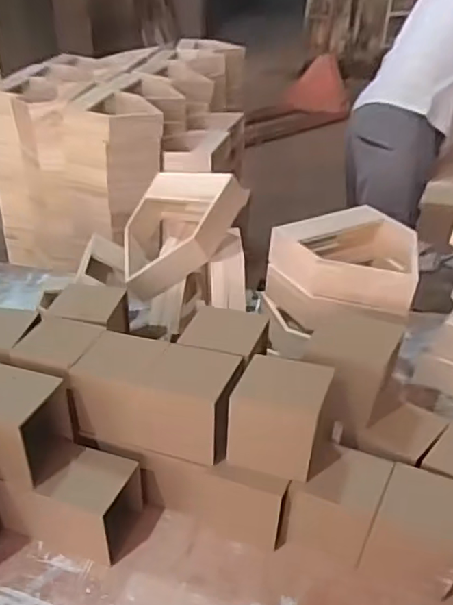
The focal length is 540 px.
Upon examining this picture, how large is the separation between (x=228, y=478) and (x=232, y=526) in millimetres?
74

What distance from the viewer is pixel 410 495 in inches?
27.58

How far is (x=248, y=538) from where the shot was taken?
0.723m

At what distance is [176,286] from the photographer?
1093 millimetres

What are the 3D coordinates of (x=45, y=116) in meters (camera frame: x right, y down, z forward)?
(-0.546, -0.512, 1.723)

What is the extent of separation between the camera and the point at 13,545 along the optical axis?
0.706m

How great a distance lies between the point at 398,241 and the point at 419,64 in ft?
3.167

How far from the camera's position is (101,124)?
5.197ft

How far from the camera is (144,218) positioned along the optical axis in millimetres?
1188

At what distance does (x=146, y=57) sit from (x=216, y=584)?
6.421ft

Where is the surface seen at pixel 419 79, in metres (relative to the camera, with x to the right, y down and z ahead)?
(0.502, -0.560, 1.835)

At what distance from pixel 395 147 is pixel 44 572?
1551 mm

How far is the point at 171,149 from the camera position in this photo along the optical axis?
1.740 meters

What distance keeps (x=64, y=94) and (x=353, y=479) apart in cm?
147.3

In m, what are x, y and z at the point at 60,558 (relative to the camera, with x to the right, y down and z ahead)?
(-0.239, 0.366, 0.696)

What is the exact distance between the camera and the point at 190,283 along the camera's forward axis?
4.181ft

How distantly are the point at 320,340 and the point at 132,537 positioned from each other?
15.63 inches

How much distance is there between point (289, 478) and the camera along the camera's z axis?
2.303 feet
